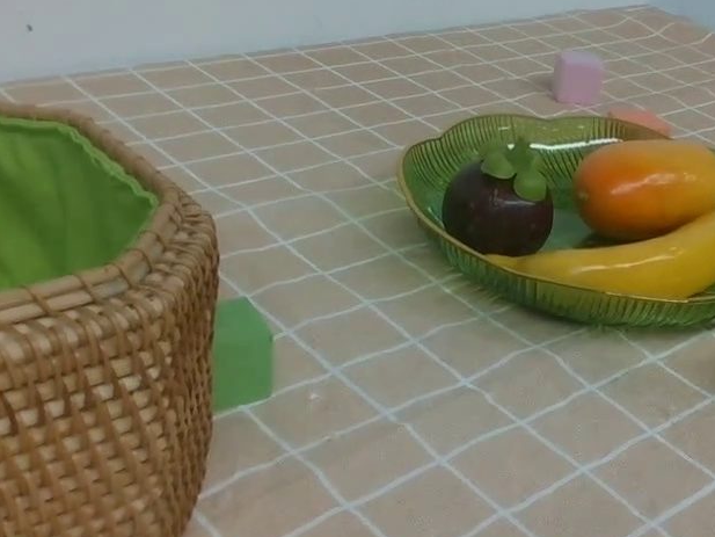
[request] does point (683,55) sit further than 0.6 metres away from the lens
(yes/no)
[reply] yes
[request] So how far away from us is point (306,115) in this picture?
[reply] 77.9 centimetres
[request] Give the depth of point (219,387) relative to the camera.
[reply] 46.7 centimetres
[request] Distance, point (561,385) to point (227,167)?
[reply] 28.8 centimetres
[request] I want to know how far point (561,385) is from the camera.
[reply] 50.2 centimetres
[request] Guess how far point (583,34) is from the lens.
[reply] 103.6 centimetres
